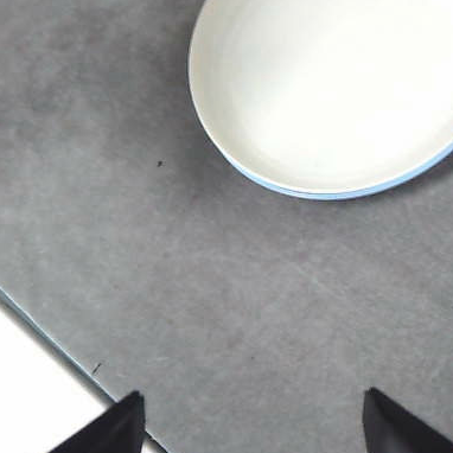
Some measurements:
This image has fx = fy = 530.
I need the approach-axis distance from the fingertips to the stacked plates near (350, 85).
28.5 cm
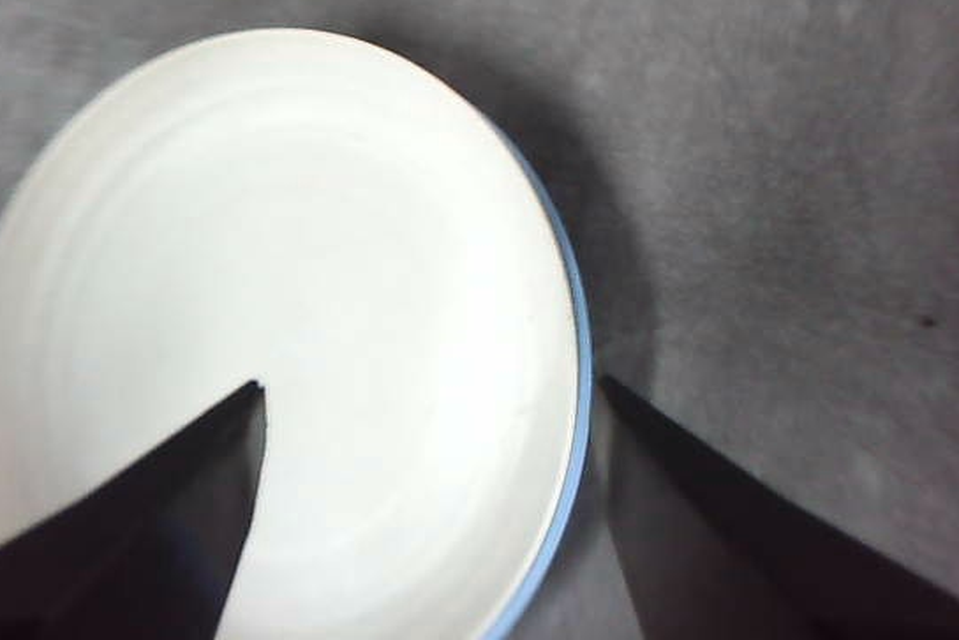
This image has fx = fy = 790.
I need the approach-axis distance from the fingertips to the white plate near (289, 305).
12.5 cm
